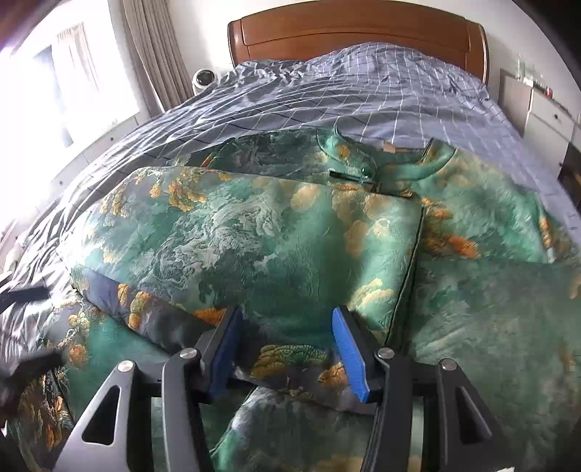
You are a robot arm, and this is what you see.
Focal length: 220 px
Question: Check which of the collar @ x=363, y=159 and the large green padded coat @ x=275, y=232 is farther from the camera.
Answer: The collar

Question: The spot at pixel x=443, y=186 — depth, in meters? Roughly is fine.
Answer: Around 0.16 m

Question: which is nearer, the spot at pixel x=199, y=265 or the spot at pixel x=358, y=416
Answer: The spot at pixel x=358, y=416

